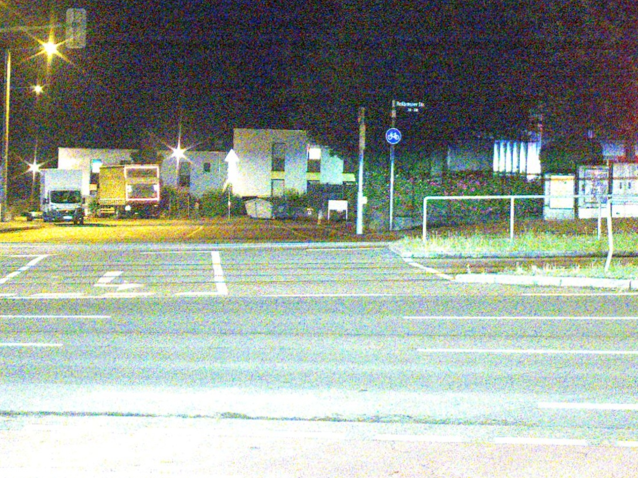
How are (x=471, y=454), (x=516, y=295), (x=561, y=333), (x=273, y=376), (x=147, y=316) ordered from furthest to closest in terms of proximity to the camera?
1. (x=516, y=295)
2. (x=147, y=316)
3. (x=561, y=333)
4. (x=273, y=376)
5. (x=471, y=454)

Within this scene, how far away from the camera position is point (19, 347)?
17.0 m

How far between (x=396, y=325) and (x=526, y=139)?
49.2 meters

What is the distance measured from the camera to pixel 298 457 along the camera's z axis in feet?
36.0

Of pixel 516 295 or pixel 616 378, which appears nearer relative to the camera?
pixel 616 378

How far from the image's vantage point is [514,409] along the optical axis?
1340 cm

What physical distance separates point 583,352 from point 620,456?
5.90 metres

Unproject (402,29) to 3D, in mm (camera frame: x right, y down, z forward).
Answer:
(2450, -6089, 58595)

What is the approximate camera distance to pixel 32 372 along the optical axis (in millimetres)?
15104

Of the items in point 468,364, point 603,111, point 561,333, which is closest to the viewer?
point 468,364

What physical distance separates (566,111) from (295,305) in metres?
32.7

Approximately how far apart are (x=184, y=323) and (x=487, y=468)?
950 cm

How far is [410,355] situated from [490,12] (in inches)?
1669

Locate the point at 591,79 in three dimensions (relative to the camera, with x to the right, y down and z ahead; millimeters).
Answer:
(7334, -4269, 54019)

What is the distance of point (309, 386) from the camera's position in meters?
14.6

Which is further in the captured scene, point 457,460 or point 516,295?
point 516,295

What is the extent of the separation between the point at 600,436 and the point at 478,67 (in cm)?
4591

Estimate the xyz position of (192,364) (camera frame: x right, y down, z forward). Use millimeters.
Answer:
(-994, 981, 15825)

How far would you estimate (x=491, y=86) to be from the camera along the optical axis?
5782cm

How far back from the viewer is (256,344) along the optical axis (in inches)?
687

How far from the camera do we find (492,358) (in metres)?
16.6

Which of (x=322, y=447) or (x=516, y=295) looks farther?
(x=516, y=295)

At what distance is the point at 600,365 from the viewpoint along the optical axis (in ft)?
53.2
